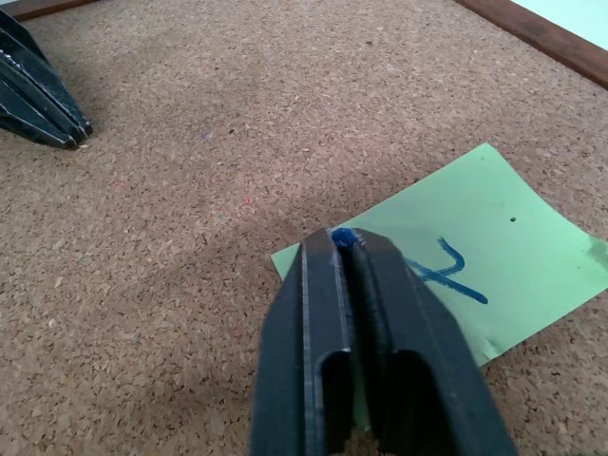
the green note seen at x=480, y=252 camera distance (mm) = 104
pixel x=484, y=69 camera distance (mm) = 152
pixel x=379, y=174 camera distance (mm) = 123
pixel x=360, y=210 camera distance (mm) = 115
